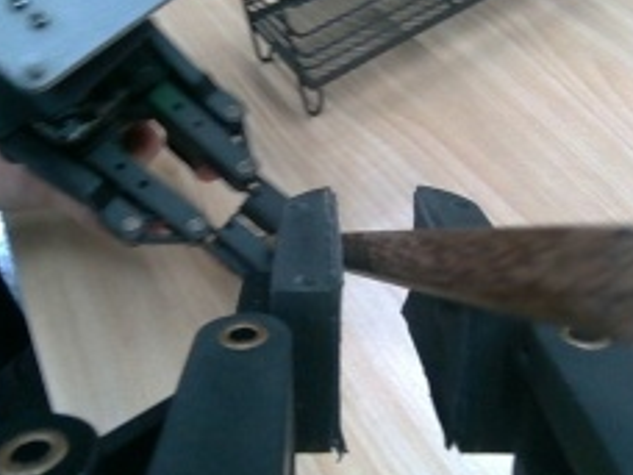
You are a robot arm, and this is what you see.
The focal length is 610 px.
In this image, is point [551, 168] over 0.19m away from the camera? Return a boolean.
True
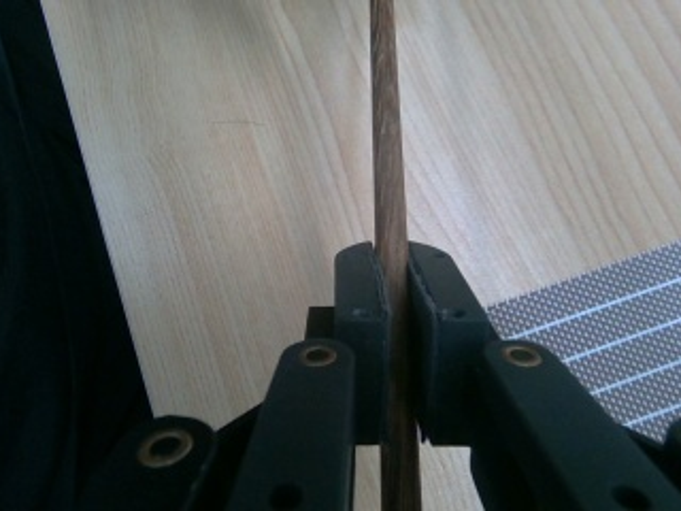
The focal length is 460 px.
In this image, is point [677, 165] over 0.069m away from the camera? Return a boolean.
True
